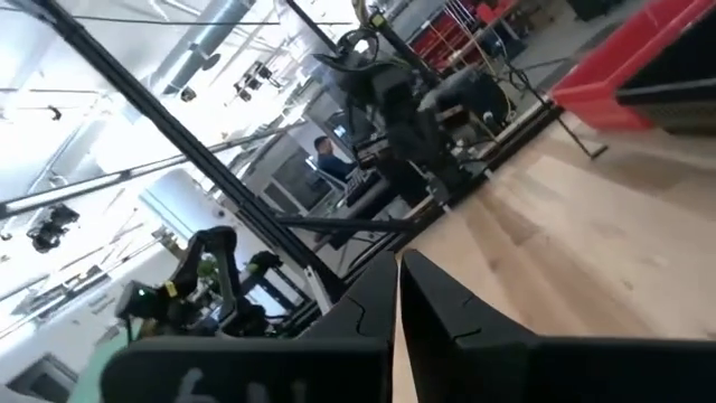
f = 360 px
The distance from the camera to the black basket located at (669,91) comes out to twenty-seven centimetres.
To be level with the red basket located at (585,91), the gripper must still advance thirty centimetres.
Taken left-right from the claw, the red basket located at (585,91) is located twenty-two centimetres to the right.
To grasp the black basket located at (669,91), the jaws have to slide right.
